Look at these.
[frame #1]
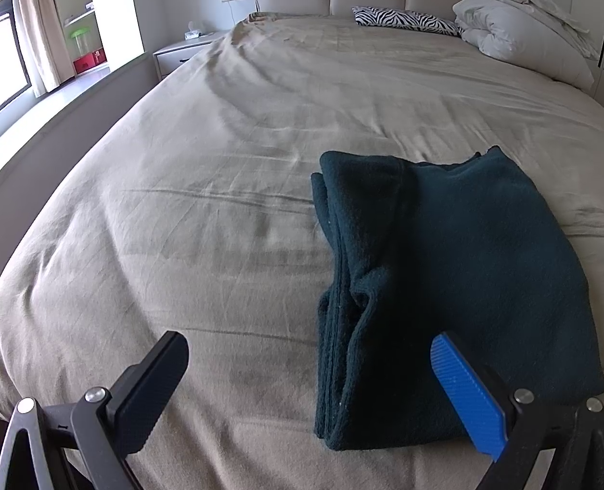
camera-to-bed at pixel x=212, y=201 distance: 0.28m
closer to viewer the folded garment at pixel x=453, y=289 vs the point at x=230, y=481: the point at x=230, y=481
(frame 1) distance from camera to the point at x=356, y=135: 0.36m
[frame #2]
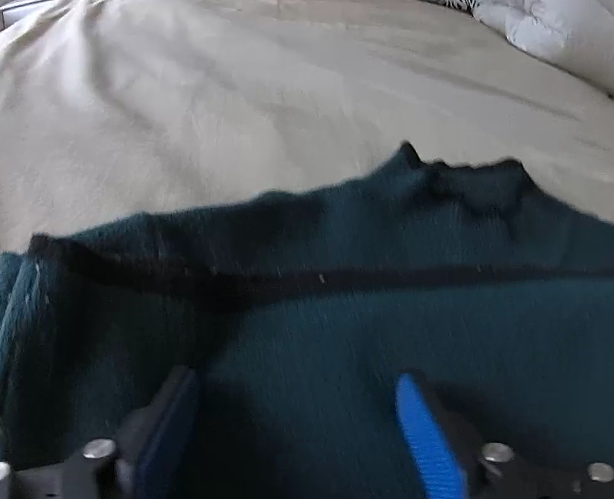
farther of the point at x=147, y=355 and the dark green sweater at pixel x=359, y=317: the dark green sweater at pixel x=359, y=317
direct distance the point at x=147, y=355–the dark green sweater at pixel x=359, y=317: 0.08m
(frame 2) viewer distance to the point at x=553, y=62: 0.79m
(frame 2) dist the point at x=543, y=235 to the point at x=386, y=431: 0.17m
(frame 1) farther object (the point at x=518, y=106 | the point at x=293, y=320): the point at x=518, y=106
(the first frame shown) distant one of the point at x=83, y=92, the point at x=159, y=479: the point at x=83, y=92
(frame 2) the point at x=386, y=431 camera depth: 0.12m
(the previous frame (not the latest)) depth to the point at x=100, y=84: 1.09m
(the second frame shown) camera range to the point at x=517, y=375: 0.14m
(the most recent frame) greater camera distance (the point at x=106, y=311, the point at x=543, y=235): the point at x=543, y=235
